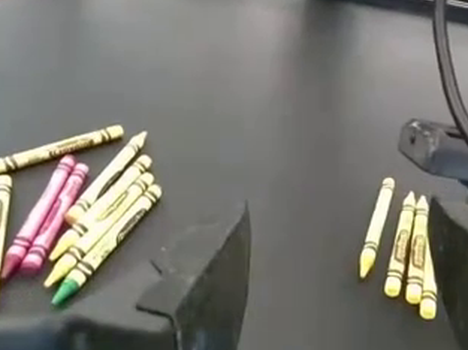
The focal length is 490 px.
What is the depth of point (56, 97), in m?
0.369
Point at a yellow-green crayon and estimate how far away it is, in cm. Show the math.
Position in the image: (120, 229)
Edges: (53, 304), (160, 187)
Size in pixels = sqrt((160 - 53)^2 + (304 - 187)^2) = 159 px
True size: about 9.0 cm
Depth = focal length * true size / size in pixels = 490 * 9.0 / 159 = 27.7 cm
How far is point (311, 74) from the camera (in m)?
0.469
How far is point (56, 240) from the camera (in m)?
0.265
